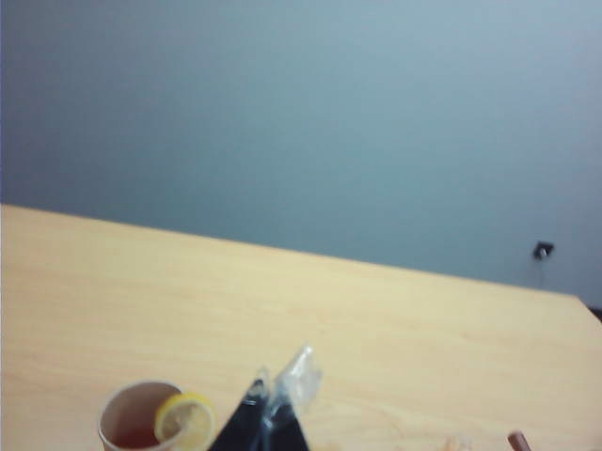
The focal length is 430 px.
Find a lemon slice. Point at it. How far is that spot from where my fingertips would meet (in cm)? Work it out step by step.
Where the fingertips would meet: pixel (267, 397), depth ≈ 9.5 cm
Lemon slice: pixel (186, 412), depth ≈ 37.3 cm
Ahead = object depth - fingertip depth = 37.3 - 9.5 = 27.8 cm
Right of the fingertips ≈ -9.7 cm
Down from the fingertips ≈ 12.4 cm
Distance = sqrt(ahead^2 + right^2 + down^2) = sqrt(27.8^2 + (-9.7)^2 + 12.4^2) = 31.9 cm
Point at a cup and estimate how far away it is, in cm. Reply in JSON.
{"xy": [126, 422], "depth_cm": 39.6}
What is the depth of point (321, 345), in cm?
63.3
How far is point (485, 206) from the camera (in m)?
1.48
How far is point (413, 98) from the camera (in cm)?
127.3
